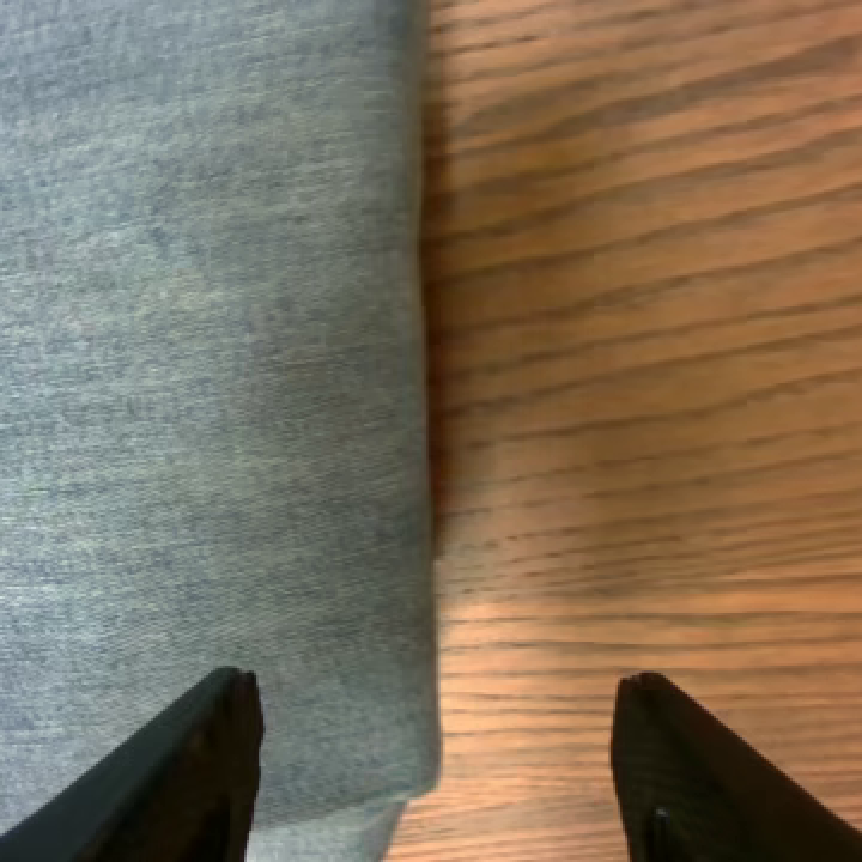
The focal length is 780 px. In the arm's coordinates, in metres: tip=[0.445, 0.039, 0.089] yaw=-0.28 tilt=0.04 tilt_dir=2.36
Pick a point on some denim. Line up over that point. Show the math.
Denim: at (49, 345)
Where the gripper would land: (449, 415)
Offset right in the picture: about -0.087 m
Offset up in the picture: about 0.020 m
Picture right, in the arm's axes = (cos(yaw), sin(yaw)) = (cos(-0.28), sin(-0.28)) = (0.961, -0.276)
Picture up, in the arm's axes = (-sin(yaw), cos(yaw)) = (0.276, 0.961)
Move = offset right * picture right + offset up * picture up = -0.087 * (0.961, -0.276) + 0.020 * (0.276, 0.961) = (-0.078, 0.043) m
Goal = tip + move = (0.445, 0.039) + (-0.078, 0.043) = (0.367, 0.082) m
Length of the move = sqrt((-0.078)^2 + 0.043^2) = 0.089 m
Lined up already (within 0.02 m)? 0.089 >= 0.02, so no
